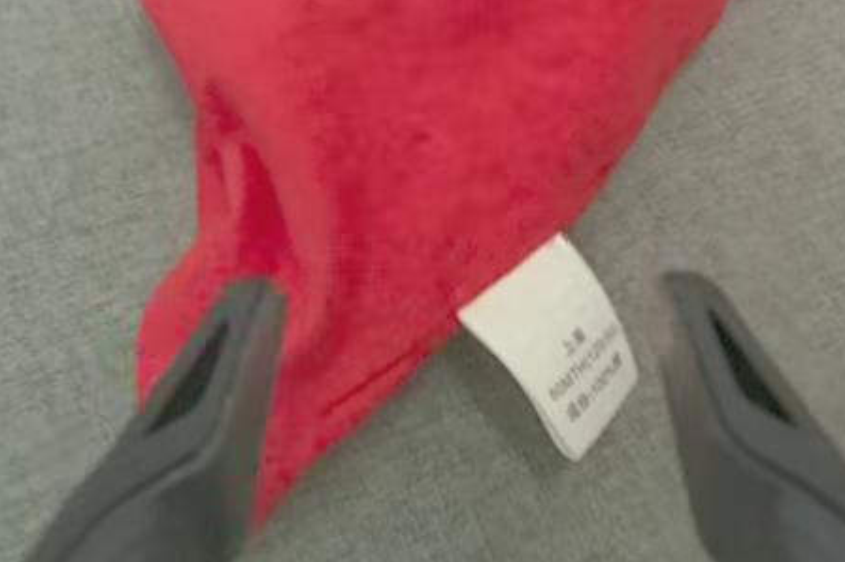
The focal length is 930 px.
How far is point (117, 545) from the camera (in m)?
0.07
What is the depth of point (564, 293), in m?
0.16
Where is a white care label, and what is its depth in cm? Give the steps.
Location: (553, 344)
Opposite edges: (508, 273), (617, 413)
Span in the image = √((617 − 508)² + (413 − 273)²) = 177 px
Actual span ≈ 3.1 cm
Distance = focal length × actual span / span in the image = 930 × 3.1 / 177 = 16.3 cm
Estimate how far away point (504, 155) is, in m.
0.16
